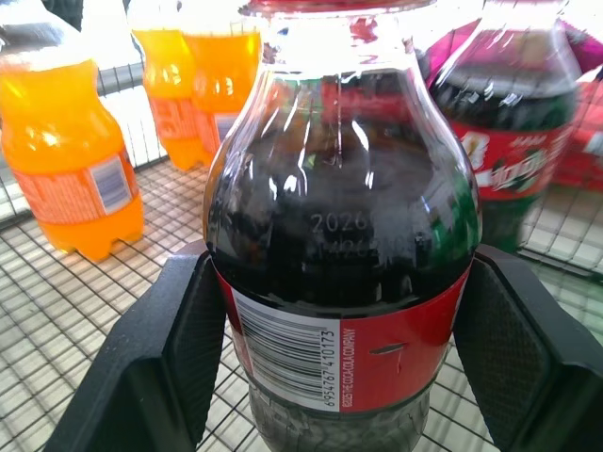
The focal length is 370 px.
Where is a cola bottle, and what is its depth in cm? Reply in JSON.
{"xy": [339, 282], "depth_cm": 6.2}
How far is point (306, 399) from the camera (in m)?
0.078
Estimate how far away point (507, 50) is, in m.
0.144
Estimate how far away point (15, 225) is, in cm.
27.7
